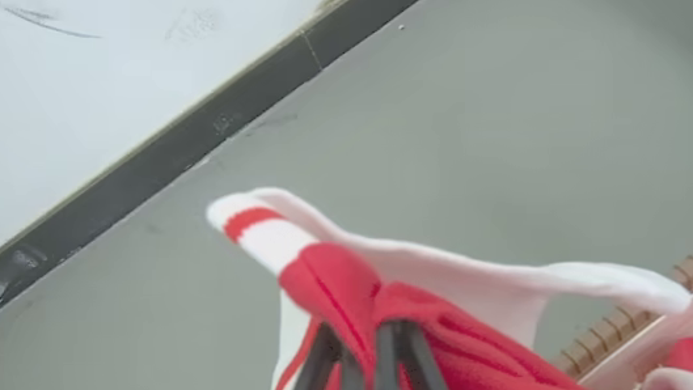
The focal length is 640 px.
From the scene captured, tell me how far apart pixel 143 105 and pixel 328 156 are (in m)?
0.164

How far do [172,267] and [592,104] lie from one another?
0.363 metres

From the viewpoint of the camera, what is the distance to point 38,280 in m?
0.598

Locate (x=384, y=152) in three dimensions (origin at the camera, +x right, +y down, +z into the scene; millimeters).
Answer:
(33, -35, 532)

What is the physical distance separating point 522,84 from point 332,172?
17.0cm

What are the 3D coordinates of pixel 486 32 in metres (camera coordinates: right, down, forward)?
(0.124, -0.143, 0.565)

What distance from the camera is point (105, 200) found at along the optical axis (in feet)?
1.937

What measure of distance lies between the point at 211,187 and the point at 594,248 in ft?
1.079

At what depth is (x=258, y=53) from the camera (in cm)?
58.7

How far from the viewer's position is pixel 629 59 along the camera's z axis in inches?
19.44

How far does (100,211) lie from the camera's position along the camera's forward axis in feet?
1.946

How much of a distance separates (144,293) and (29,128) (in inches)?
6.31

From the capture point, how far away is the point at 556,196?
450mm

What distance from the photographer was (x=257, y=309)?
492mm

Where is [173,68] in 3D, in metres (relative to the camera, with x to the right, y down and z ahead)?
(-0.145, -0.107, 0.558)

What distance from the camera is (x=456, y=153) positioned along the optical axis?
0.503m

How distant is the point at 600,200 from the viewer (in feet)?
1.429

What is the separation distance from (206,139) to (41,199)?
0.150 metres
